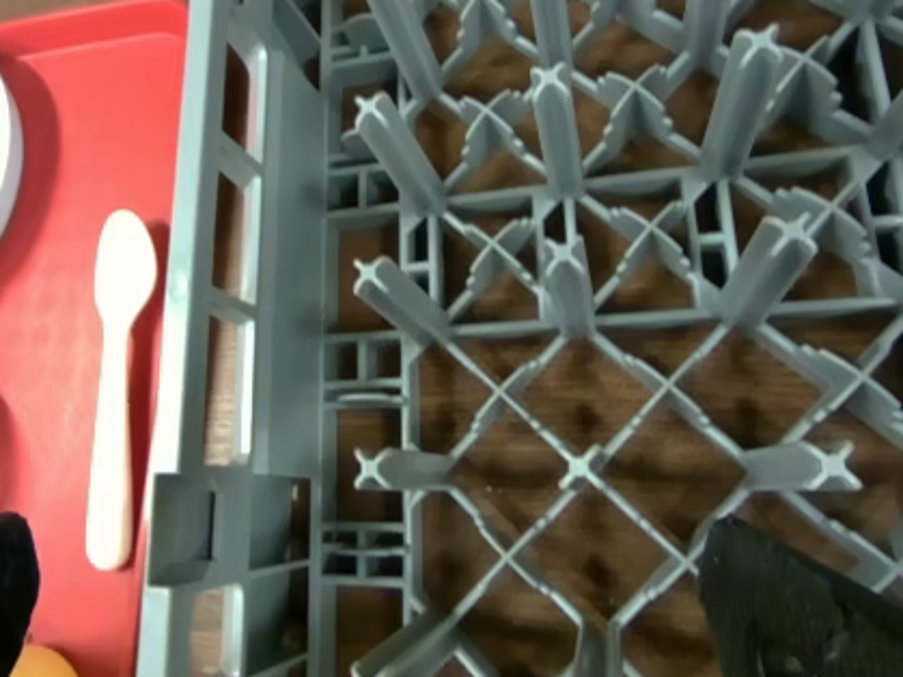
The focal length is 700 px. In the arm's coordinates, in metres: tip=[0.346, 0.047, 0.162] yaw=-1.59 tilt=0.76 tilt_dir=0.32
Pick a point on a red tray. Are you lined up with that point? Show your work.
Red tray: at (3, 356)
Where the gripper would land, going straight down: (513, 514)
Gap right in the picture: about -0.250 m
Gap up in the picture: about 0.071 m
Picture right, in the arm's axes = (cos(yaw), sin(yaw)) = (cos(-1.59), sin(-1.59)) = (-0.019, -1.000)
Picture up, in the arm's axes = (-sin(yaw), cos(yaw)) = (1.000, -0.019)
Move = gap right * picture right + gap up * picture up = -0.250 * (-0.019, -1.000) + 0.071 * (1.000, -0.019) = (0.076, 0.249) m
Target = tip + move = (0.346, 0.047) + (0.076, 0.249) = (0.422, 0.296) m
Length of the move = sqrt(0.076^2 + 0.249^2) = 0.260 m
Lined up (within 0.02 m)? 0.260 >= 0.02, so no
